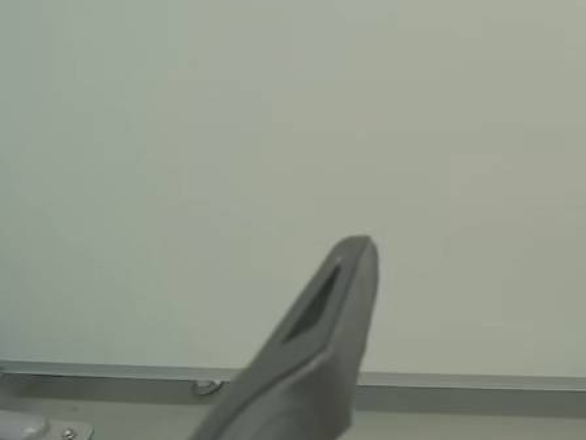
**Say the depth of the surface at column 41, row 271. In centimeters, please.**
Approx. 86.1 centimeters

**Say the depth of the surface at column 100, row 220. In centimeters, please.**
Approx. 79.6 centimeters

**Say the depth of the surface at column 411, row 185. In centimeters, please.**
Approx. 64.0 centimeters

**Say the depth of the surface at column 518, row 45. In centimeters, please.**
Approx. 54.3 centimeters

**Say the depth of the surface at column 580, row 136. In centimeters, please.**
Approx. 55.5 centimeters

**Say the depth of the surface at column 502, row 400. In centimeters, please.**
Approx. 73.6 centimeters

